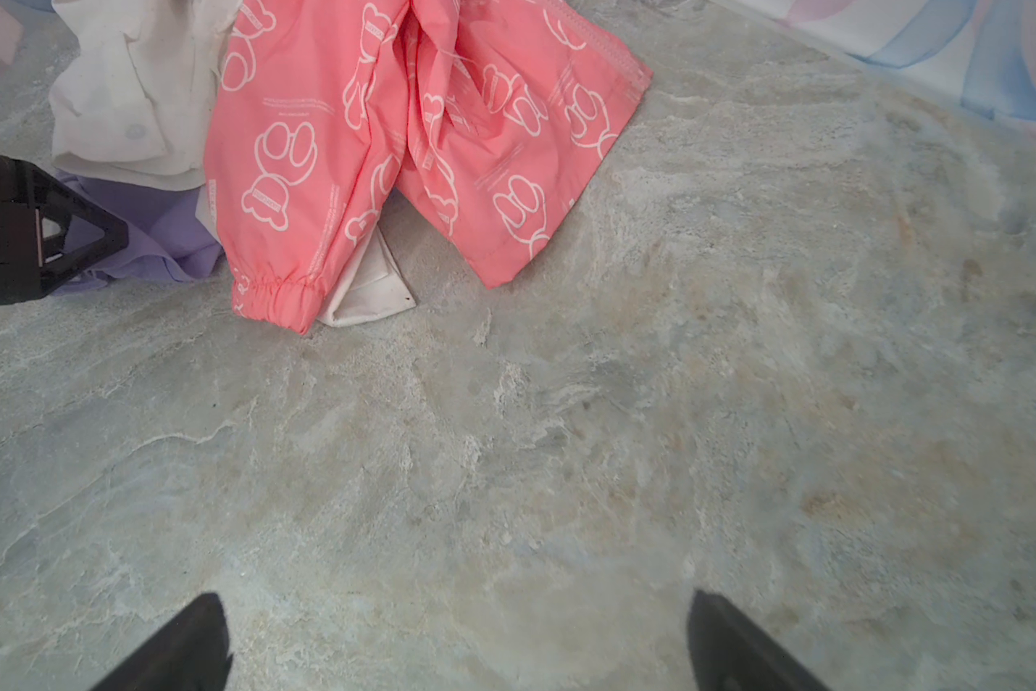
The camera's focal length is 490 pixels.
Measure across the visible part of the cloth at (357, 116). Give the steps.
Real size ≈ 23.5 cm
Endpoints: (234, 32), (544, 245)
Size in pixels = sqrt((544 - 234)^2 + (245 - 32)^2) = 376 px
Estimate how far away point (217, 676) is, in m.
0.09
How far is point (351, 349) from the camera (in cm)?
32.9
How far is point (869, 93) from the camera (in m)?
0.35
